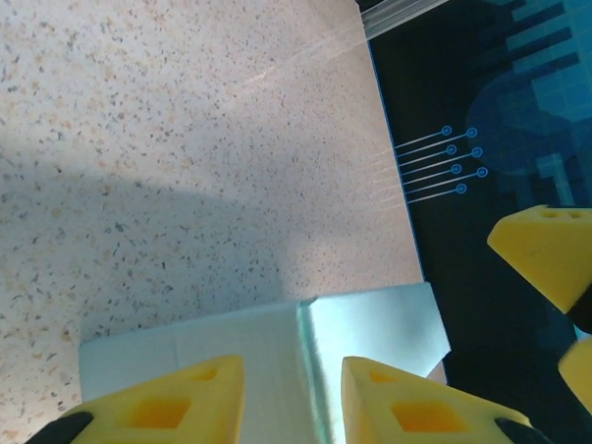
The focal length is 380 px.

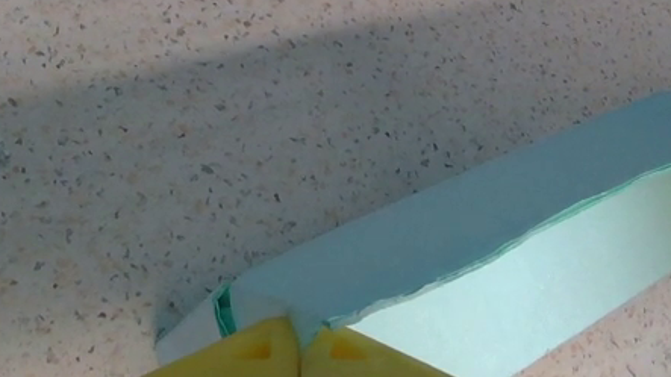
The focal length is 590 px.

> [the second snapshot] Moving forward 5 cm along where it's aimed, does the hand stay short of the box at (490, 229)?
no
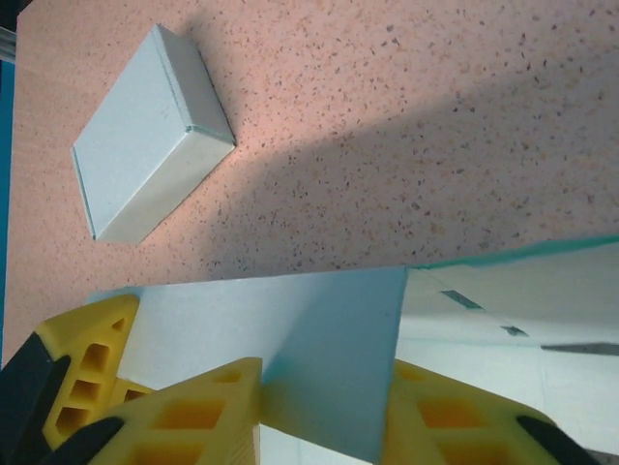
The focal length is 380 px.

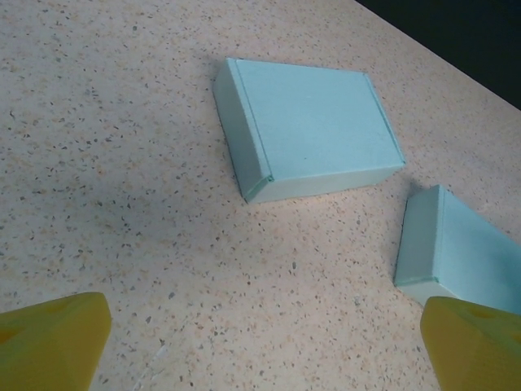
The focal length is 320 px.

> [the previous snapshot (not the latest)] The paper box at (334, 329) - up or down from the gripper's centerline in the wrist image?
up
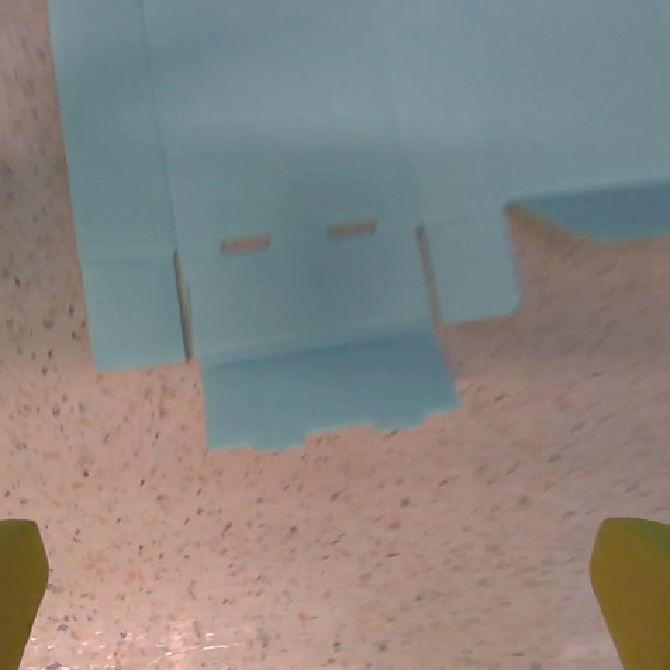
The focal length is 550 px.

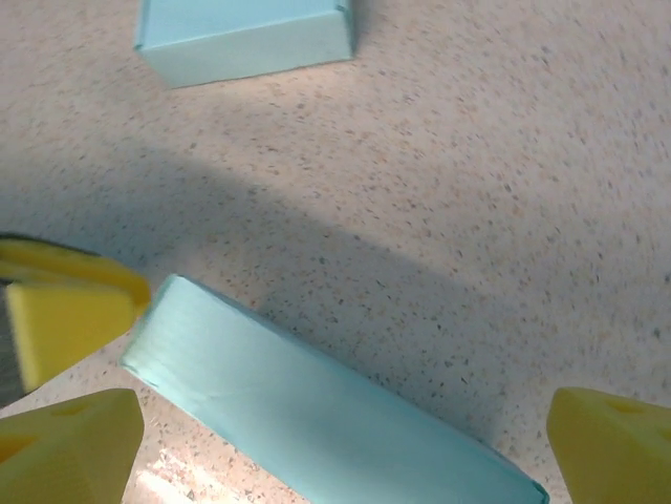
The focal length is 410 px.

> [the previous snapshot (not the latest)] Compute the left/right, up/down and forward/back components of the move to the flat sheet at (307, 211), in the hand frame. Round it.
left: 0 cm, then up: 2 cm, then forward: 17 cm
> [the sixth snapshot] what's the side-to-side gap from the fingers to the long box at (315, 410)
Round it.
left: 1 cm
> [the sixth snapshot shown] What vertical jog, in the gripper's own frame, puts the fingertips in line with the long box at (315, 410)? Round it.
down: 3 cm
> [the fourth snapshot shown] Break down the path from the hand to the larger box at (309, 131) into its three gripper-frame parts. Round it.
right: 3 cm, then up: 0 cm, then forward: 18 cm
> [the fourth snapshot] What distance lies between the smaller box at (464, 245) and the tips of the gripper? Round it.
26 cm
